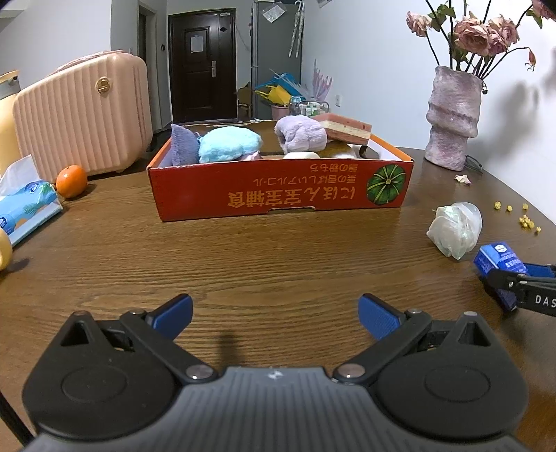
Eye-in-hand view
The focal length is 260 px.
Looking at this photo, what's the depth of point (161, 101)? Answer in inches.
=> about 136.5 inches
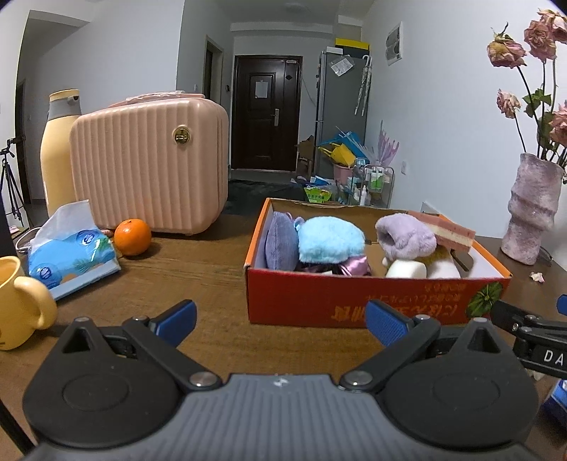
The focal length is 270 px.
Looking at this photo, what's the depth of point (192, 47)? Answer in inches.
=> about 89.0 inches
